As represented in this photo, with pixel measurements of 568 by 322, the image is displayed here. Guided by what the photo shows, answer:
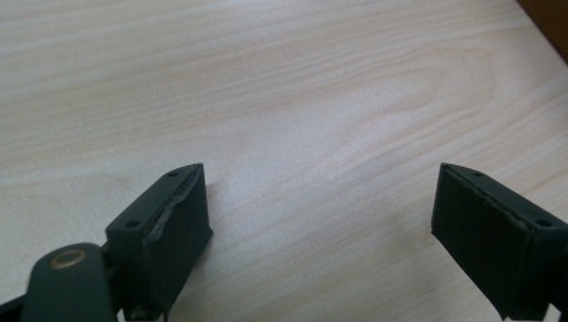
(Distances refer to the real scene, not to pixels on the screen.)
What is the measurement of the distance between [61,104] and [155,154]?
40 mm

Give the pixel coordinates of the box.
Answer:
(557, 27)

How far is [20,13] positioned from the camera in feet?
0.408

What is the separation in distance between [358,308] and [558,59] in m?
0.159

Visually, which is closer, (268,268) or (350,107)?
(268,268)

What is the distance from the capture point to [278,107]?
0.123 m

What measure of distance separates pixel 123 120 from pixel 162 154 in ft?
0.066

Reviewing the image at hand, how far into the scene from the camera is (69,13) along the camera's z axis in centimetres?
12.7

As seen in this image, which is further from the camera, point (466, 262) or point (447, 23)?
point (447, 23)

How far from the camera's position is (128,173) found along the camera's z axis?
108 mm

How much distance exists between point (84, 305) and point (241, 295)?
0.191ft

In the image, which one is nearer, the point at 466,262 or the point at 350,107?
the point at 466,262

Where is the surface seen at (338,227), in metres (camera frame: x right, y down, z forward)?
(0.019, 0.024, 0.110)

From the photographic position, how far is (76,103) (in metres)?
0.114

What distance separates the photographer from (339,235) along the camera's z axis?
0.358 feet

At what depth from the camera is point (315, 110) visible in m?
0.125

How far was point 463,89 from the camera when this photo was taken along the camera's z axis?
138 millimetres

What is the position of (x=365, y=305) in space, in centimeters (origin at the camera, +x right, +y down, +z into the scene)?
(2.7, 4.8, 10.2)
